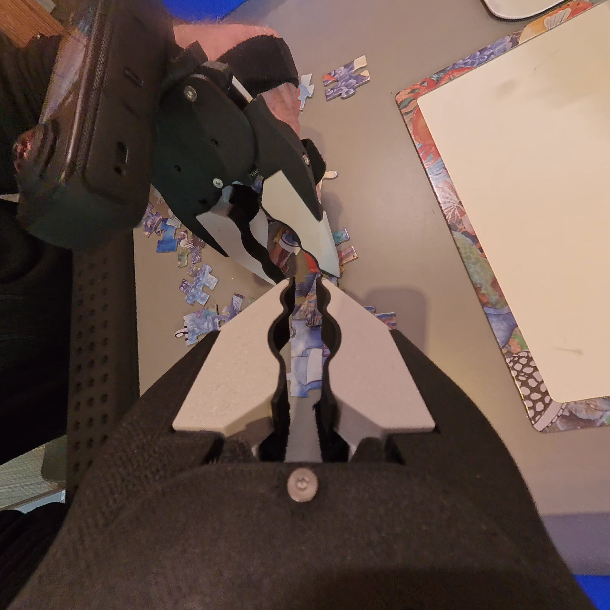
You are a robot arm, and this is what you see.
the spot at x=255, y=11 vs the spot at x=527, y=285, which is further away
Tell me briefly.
The more distant is the spot at x=255, y=11.
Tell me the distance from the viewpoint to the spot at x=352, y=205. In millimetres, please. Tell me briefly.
The spot at x=352, y=205 sits about 246 mm away.
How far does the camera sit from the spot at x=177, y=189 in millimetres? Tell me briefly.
Maybe 163 mm.
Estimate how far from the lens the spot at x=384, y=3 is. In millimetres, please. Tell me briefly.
I'd estimate 277 mm.
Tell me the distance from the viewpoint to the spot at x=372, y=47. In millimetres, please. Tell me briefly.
The spot at x=372, y=47 sits about 272 mm away.
